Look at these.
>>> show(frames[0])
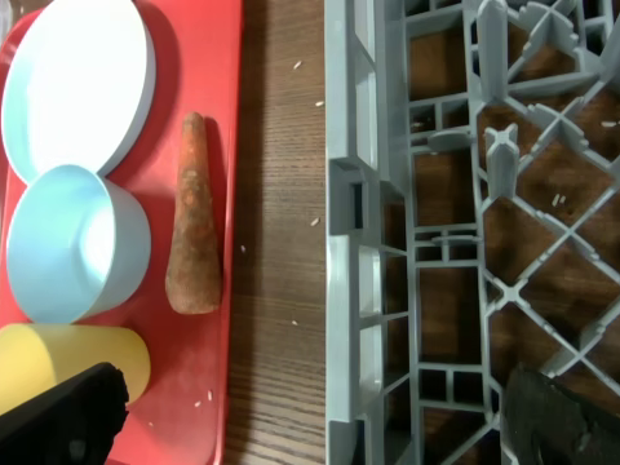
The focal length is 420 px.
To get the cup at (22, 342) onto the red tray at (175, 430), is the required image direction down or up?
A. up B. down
B.
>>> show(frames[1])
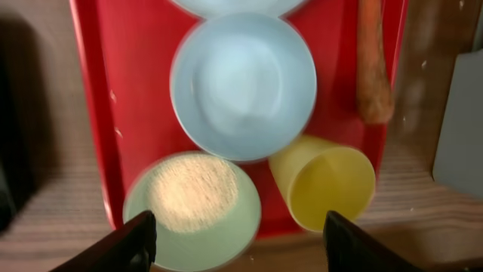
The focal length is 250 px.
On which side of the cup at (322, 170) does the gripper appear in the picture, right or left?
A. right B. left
B.
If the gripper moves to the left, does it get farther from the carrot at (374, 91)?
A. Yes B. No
A.
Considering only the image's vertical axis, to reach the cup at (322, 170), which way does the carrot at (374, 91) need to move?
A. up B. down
B.
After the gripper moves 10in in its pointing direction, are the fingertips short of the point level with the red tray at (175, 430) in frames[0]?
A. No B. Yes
A.
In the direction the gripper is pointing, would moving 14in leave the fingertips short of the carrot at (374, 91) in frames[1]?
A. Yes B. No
B.
